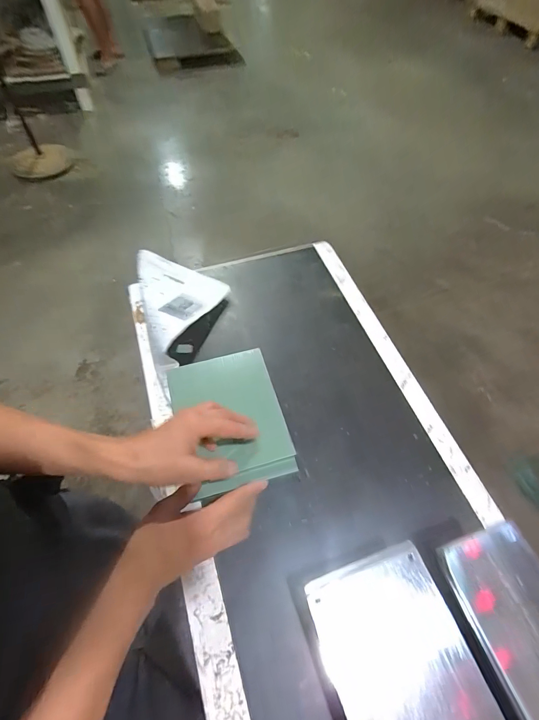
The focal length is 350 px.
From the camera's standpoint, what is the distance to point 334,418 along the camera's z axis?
0.538 metres

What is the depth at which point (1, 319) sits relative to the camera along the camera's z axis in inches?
77.75

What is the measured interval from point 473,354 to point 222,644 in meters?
1.685

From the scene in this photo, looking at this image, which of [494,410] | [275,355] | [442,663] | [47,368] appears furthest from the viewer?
[47,368]

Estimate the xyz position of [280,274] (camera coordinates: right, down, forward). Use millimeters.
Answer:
(21, -160, 663)

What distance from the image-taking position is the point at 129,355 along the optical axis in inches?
64.91

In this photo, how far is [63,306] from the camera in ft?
6.673

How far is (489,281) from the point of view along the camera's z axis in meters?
1.922

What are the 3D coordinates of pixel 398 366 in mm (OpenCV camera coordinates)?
(217, 12, 596)

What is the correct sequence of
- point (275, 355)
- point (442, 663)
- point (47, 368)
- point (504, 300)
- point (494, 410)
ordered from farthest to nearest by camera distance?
point (504, 300) > point (47, 368) > point (494, 410) > point (275, 355) > point (442, 663)

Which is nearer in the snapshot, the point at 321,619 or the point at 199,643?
the point at 321,619

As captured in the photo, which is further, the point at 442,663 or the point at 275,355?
the point at 275,355

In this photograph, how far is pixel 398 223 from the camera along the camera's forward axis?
2.009 meters

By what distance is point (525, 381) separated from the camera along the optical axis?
1.583 metres

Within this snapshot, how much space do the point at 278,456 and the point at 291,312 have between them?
271mm

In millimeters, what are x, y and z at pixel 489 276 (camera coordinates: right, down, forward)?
(1196, -453, 1933)

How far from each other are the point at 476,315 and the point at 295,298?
60.88 inches

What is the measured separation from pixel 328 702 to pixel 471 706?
130mm

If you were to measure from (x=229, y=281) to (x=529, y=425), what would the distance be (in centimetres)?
144.4

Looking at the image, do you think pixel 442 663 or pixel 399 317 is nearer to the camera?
pixel 442 663

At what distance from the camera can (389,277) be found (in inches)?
78.06

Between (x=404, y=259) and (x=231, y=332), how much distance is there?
5.398ft

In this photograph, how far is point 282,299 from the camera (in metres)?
0.646
